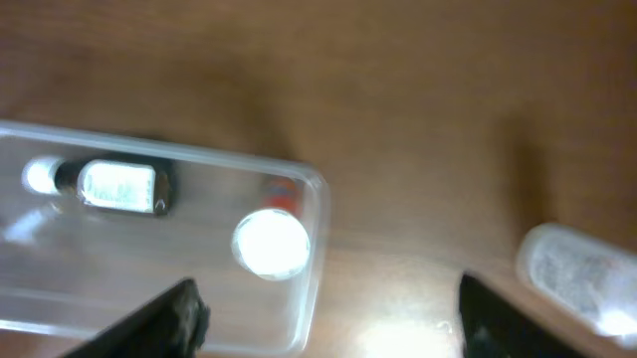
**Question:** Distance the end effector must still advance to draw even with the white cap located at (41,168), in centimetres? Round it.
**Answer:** 17 centimetres more.

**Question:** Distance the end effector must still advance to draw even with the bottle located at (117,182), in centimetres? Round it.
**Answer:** 15 centimetres more.

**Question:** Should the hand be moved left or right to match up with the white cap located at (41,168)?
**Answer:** The white cap located at (41,168)? left.

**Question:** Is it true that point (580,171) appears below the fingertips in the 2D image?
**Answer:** No.

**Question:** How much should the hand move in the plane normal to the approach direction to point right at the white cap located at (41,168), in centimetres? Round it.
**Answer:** You'd move 22 centimetres to the left and 3 centimetres down.

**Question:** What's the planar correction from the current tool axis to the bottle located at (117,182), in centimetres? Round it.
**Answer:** In the gripper's frame, pointing the fingers straight at the bottle located at (117,182) calls for a shift of 16 centimetres to the left and 4 centimetres down.

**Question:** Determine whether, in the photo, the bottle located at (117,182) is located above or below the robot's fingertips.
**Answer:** The bottle located at (117,182) appears above the robot's fingertips in the photo.

